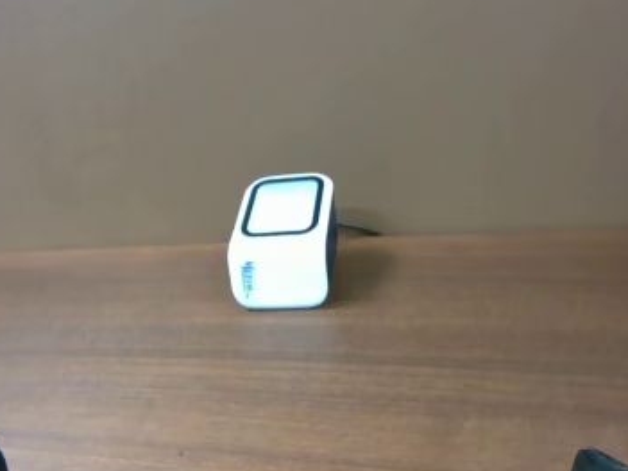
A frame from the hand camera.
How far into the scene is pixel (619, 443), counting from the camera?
Looks like 329 mm.
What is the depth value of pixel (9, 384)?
467 mm.
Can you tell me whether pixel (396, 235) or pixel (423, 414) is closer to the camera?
Pixel (423, 414), I think.
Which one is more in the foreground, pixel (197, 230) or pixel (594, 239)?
Pixel (594, 239), it seems.
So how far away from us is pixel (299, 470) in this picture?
Roughly 340 mm.
